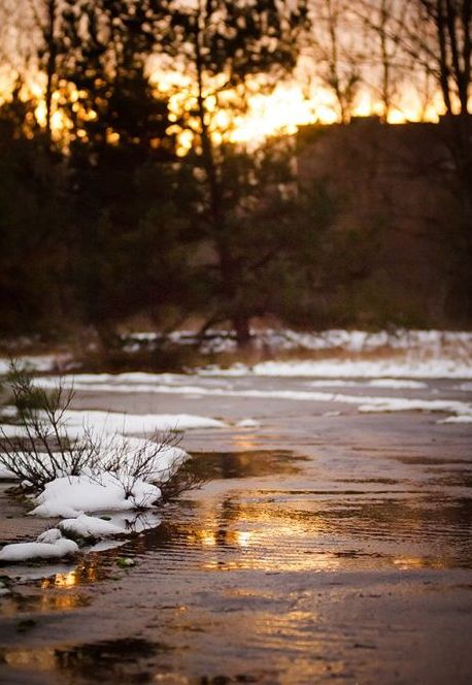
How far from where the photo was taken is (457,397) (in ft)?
76.0

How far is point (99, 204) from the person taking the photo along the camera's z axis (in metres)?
38.2

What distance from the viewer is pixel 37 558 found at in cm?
800

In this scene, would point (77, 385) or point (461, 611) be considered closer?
point (461, 611)

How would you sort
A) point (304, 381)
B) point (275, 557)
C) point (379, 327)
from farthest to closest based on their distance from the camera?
point (379, 327), point (304, 381), point (275, 557)

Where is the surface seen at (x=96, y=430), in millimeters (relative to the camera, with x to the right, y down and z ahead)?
(-2031, 1282, 16875)

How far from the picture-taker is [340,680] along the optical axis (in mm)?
5191

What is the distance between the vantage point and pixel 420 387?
26.1 meters

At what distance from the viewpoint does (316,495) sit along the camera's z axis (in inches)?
436

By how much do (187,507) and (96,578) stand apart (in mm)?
3129

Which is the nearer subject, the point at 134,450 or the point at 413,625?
the point at 413,625

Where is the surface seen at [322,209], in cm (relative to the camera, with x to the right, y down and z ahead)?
(270, -416, 3641)

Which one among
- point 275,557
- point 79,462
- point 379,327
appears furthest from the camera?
point 379,327

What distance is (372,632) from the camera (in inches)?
235

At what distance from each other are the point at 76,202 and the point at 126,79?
445cm

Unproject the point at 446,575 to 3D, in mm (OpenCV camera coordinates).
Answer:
(1350, 1489, 7430)

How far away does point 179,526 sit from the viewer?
937 centimetres

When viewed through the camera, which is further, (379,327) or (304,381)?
(379,327)

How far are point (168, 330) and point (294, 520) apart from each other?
1036 inches

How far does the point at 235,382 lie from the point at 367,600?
23.4m

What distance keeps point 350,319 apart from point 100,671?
31070mm

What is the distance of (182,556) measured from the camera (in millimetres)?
8094

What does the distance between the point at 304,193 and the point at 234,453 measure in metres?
23.1
